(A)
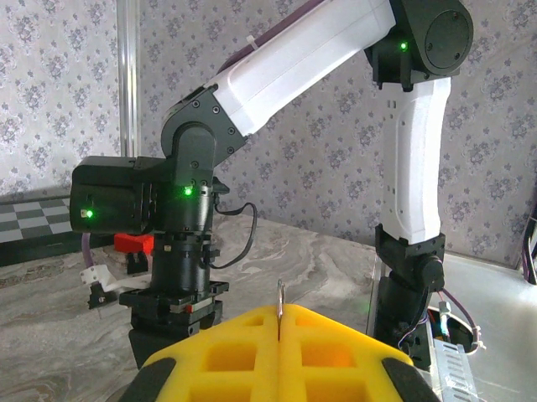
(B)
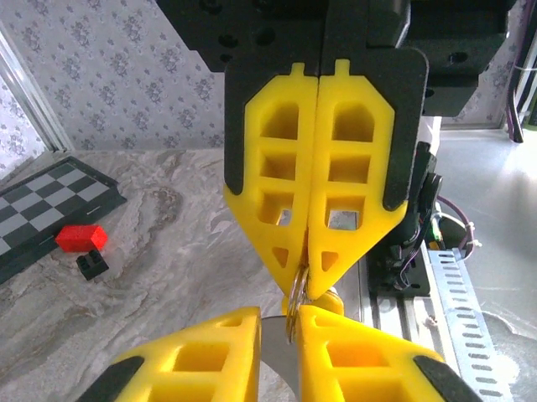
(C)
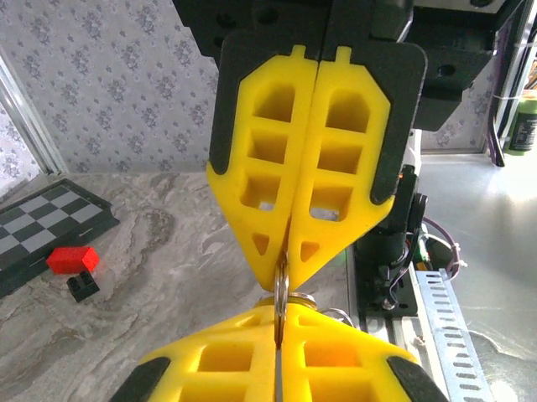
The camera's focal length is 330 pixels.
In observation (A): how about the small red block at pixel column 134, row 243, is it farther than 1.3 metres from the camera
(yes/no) No.
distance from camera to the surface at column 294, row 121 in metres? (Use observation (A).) 0.797 metres or so.
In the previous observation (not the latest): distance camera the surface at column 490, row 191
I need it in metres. That's 0.505 metres.
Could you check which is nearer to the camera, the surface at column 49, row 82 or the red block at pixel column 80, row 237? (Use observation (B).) That's the red block at pixel column 80, row 237.
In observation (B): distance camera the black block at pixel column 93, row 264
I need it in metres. The depth is 0.454 metres.
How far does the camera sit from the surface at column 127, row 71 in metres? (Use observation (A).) I'd say 0.887 metres.
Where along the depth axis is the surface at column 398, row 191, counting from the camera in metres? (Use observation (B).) Around 0.085 metres.
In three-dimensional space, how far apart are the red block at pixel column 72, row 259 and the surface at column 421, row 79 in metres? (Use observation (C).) Somewhere around 0.535 metres.
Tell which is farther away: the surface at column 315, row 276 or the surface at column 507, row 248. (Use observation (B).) The more distant is the surface at column 507, row 248.
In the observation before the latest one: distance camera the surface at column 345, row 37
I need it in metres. Roughly 0.082 metres.
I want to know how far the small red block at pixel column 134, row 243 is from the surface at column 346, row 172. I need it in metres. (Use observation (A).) Roughly 0.490 metres in a straight line.
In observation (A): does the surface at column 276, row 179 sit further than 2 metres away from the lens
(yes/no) No.
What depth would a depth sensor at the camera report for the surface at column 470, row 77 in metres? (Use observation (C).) Depth: 0.110 metres.
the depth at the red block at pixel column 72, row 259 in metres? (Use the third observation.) The depth is 0.484 metres.
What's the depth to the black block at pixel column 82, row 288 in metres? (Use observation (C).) I'd say 0.451 metres.
